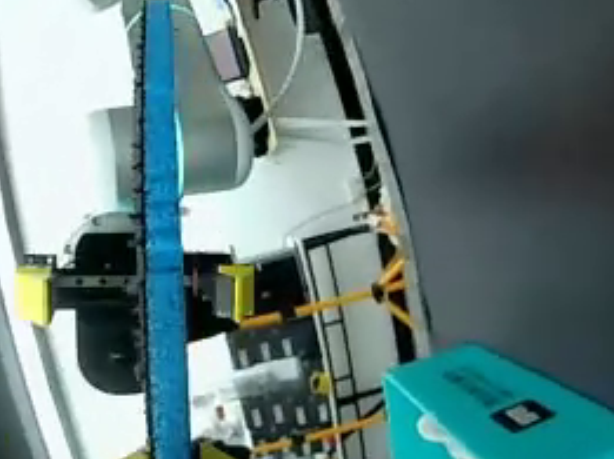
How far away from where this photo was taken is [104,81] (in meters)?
3.04

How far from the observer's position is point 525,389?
0.52 m

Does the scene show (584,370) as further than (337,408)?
No

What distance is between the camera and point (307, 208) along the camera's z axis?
3.19 meters

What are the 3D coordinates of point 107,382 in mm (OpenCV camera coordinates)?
(-131, 104, 303)

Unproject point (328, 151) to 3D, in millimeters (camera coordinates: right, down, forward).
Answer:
(147, -499, 3209)

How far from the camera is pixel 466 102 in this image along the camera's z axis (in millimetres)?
603

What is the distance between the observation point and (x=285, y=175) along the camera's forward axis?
317.2 cm

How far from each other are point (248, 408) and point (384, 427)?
45.69 inches

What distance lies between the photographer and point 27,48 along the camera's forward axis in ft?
9.66

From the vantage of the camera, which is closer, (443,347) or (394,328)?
(443,347)

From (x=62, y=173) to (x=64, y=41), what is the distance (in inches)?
37.65

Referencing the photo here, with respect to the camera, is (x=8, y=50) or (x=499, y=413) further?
(x=8, y=50)

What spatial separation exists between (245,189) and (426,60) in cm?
253.6

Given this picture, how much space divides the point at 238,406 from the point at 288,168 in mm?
1509

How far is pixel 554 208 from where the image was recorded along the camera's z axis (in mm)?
481

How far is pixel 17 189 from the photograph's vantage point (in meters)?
2.95

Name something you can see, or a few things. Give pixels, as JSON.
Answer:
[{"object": "insole", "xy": [161, 220]}]
